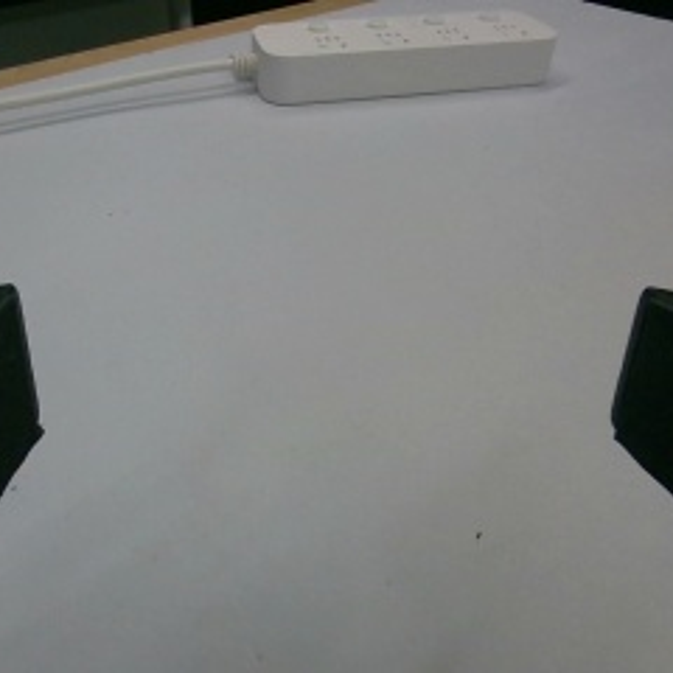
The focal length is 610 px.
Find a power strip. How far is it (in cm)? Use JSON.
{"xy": [340, 60], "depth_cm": 37.8}
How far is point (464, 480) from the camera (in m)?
0.186
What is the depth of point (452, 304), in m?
0.248
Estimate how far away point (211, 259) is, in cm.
27.2
